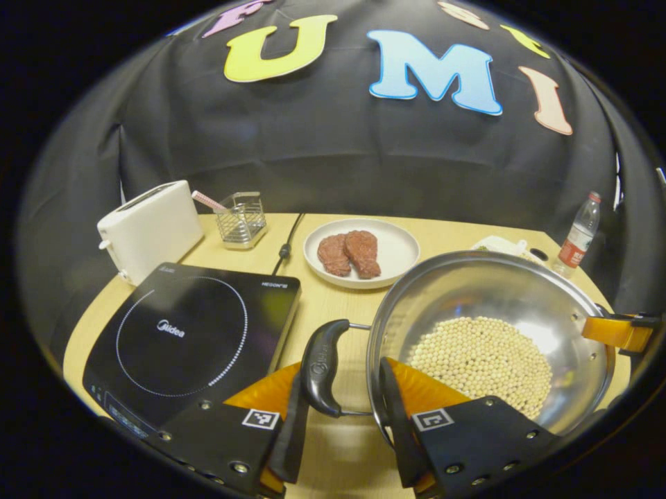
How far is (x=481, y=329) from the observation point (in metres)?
0.20

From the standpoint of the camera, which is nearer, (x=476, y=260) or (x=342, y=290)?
(x=476, y=260)

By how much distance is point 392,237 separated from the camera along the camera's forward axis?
0.45m

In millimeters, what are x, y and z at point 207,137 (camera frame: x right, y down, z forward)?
(-384, -381, 509)

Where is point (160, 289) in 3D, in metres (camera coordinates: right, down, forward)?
(-0.278, 0.069, 0.270)

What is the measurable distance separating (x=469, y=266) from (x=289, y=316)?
21.4 centimetres

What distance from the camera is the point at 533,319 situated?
0.18m

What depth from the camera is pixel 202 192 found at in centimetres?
62.4

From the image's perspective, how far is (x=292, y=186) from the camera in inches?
23.50

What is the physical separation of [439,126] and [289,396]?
638mm

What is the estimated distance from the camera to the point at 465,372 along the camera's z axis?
0.15 metres

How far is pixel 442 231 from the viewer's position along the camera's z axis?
49.5 cm

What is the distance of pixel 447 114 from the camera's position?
16.28 inches

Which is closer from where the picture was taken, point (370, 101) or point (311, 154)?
point (370, 101)

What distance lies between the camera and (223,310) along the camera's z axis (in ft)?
0.79

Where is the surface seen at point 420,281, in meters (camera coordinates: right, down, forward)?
(0.081, 0.033, 0.192)

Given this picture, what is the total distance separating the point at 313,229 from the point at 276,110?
379mm

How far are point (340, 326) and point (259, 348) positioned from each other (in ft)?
0.36

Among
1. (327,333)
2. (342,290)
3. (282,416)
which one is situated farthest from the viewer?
(342,290)

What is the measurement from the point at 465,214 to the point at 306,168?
1.583ft

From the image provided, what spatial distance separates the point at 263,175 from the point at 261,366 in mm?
561

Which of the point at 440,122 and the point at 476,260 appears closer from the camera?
the point at 476,260

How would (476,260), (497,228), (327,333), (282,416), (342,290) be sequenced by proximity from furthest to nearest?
(497,228), (342,290), (476,260), (327,333), (282,416)
